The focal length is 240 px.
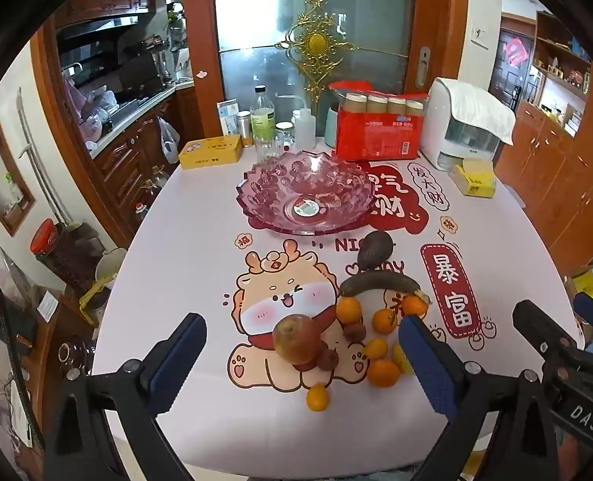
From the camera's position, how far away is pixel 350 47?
54.3 cm

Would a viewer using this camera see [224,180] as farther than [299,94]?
No

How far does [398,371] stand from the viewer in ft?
0.88

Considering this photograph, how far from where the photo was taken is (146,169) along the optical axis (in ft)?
4.71

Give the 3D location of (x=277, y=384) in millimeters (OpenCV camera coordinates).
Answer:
(-28, 200, 290)

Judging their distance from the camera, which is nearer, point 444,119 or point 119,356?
point 119,356

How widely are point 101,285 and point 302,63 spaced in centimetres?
143.3

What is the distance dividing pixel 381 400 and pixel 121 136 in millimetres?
1728

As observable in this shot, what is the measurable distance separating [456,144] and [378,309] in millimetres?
556

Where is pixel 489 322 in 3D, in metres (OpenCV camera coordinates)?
(0.367, 0.152, 0.325)

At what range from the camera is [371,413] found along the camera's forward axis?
0.840 ft

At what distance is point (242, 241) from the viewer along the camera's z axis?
46.0 cm

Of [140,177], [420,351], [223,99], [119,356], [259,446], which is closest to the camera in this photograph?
[420,351]

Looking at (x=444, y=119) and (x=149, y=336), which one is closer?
(x=149, y=336)

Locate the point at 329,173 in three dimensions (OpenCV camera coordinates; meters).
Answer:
(0.077, -0.157, 0.544)

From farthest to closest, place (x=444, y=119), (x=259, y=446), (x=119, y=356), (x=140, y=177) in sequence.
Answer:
(x=140, y=177) → (x=444, y=119) → (x=119, y=356) → (x=259, y=446)

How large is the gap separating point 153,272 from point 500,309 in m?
0.71

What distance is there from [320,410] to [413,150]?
72.2 cm

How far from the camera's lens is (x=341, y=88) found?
0.51 meters

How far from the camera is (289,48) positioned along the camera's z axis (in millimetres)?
557

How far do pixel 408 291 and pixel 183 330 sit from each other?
0.35 metres

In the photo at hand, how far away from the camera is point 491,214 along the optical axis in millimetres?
521

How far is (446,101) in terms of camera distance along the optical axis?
1.587 ft
